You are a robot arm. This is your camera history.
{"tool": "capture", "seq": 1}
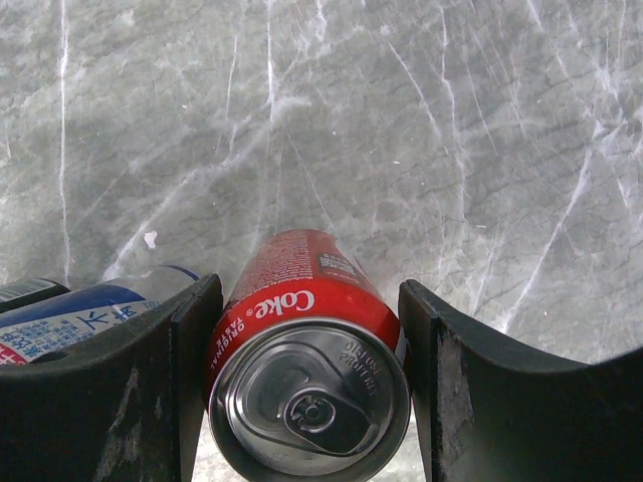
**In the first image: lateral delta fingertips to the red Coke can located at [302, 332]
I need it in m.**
left: 0.004m

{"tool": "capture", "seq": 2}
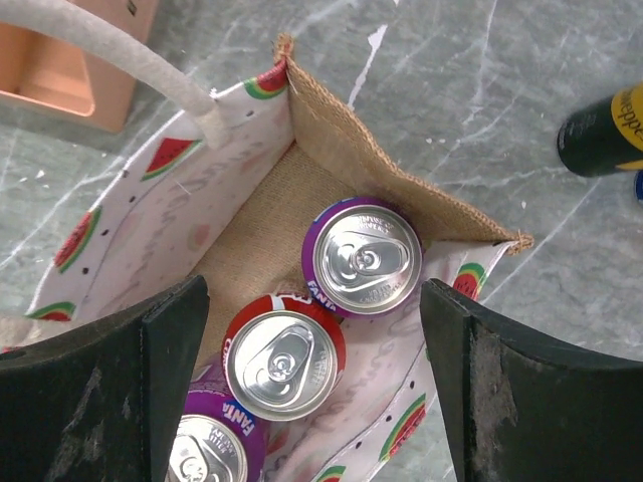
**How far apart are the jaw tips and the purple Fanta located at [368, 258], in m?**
0.050m

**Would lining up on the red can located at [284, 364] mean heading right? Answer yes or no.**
no

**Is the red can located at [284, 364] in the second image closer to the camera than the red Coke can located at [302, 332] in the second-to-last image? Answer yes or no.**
no

